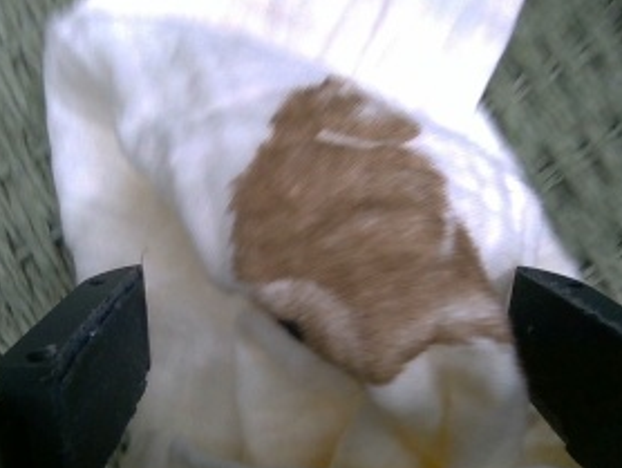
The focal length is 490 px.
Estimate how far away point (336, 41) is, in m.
0.11
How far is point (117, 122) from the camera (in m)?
0.11
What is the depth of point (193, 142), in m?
0.10
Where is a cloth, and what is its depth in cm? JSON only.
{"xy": [285, 166], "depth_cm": 9.9}
